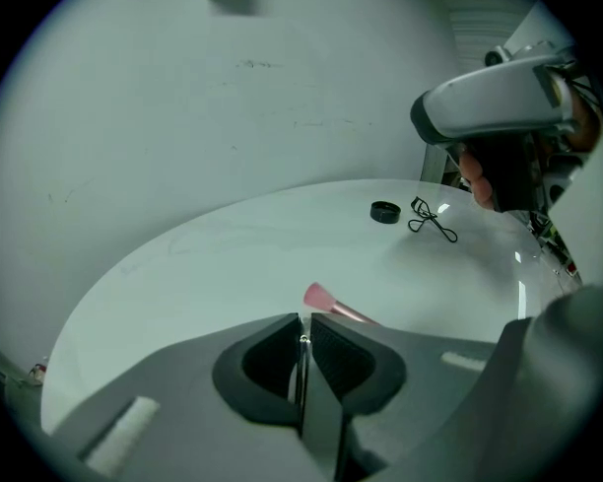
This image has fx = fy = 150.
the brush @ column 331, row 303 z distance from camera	11.0 cm
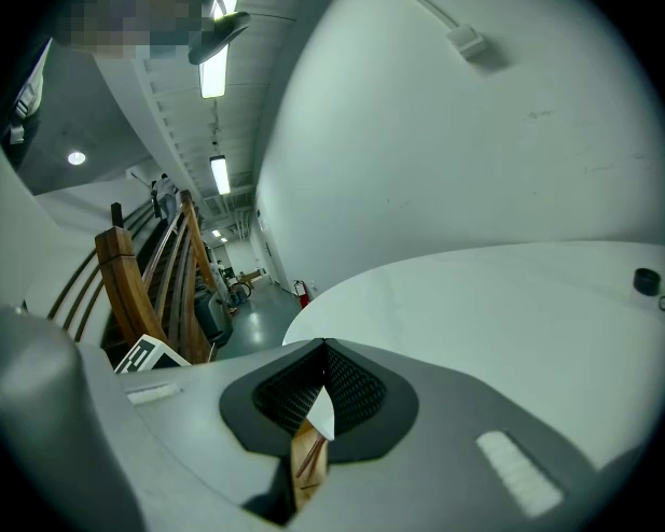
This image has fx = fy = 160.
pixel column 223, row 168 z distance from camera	174.7 cm
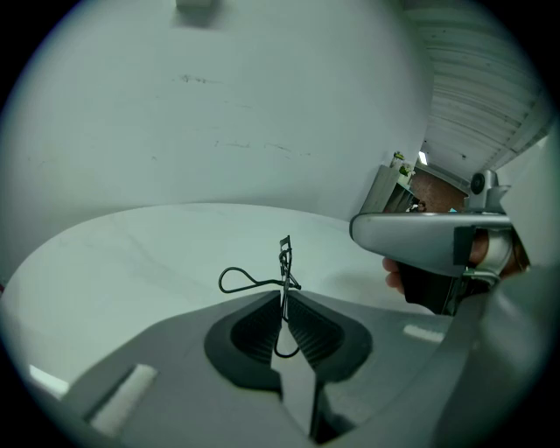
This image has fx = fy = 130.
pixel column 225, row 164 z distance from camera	31.1 cm
